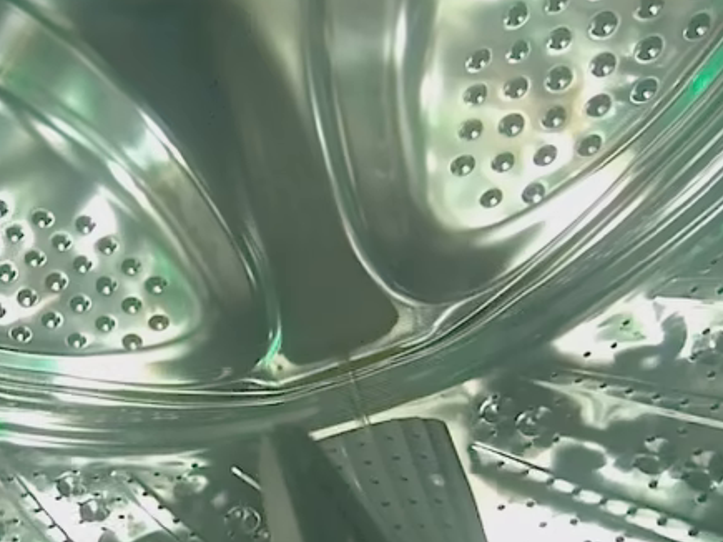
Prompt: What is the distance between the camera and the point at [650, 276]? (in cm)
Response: 35.2 cm.

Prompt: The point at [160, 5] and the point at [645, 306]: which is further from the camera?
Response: The point at [645, 306].

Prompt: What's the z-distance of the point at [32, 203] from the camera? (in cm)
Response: 30.8 cm.

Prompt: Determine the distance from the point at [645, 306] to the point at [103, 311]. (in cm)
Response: 21.4 cm.

